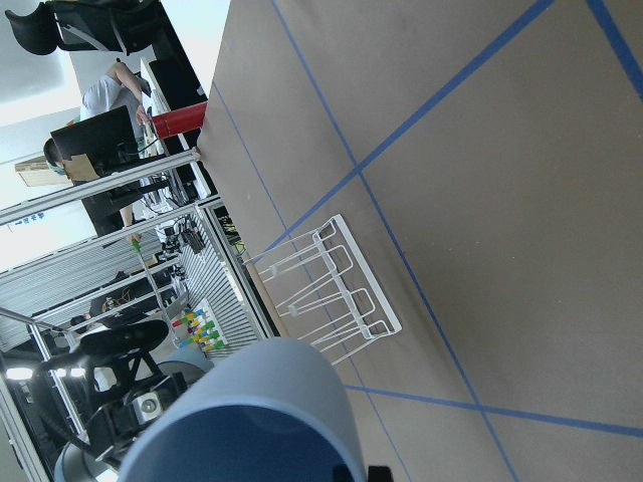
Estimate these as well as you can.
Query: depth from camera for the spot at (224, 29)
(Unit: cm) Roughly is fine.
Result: 91
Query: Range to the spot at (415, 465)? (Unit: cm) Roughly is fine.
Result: 98
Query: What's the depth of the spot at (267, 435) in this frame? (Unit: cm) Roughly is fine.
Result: 22
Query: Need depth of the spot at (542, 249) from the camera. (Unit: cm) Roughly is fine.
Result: 47
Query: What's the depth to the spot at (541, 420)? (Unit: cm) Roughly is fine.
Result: 58
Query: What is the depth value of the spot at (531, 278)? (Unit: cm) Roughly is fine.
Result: 50
